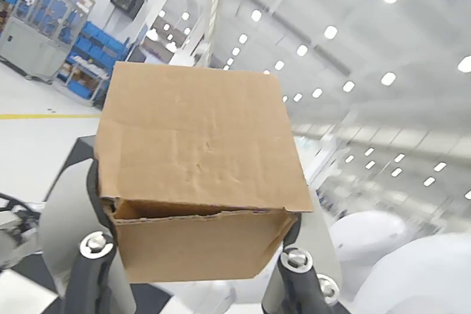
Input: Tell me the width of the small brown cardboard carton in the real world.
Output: approx. 3.1 inches
